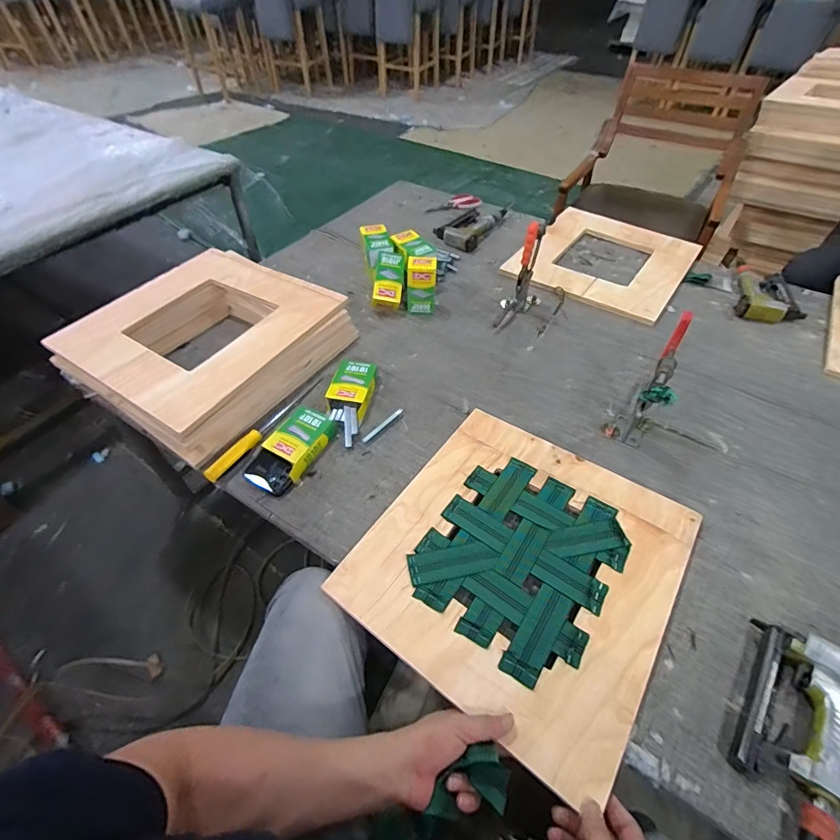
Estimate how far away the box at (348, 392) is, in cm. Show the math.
Edge pixels: (349, 360), (329, 411)
Physical size ≈ 10.7 cm
Size in the image = √((349 - 329)² + (411 - 360)²) = 55 px
Focal length ≈ 440 px
Distance from the camera = focal length × physical size / size in the image = 440 × 10.7 / 55 = 85.6 cm
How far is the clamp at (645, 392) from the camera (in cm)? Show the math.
Edge pixels: (693, 314), (605, 437)
Physical size ≈ 24.8 cm
Size in the image = √((693 - 605)² + (437 - 314)²) = 151 px
Distance from the camera = focal length × physical size / size in the image = 440 × 24.8 / 151 = 72.3 cm
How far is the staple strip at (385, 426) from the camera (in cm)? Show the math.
Edge pixels: (362, 443), (403, 410)
Physical size ≈ 9.8 cm
Size in the image = √((403 - 362)² + (443 - 410)²) = 53 px
Distance from the camera = focal length × physical size / size in the image = 440 × 9.8 / 53 = 81.4 cm
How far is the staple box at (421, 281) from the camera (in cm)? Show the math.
Edge pixels: (421, 255), (421, 314)
Physical size ≈ 13.6 cm
Size in the image = 314 - 255 = 59 px
Distance from the camera = focal length × physical size / size in the image = 440 × 13.6 / 59 = 101.4 cm
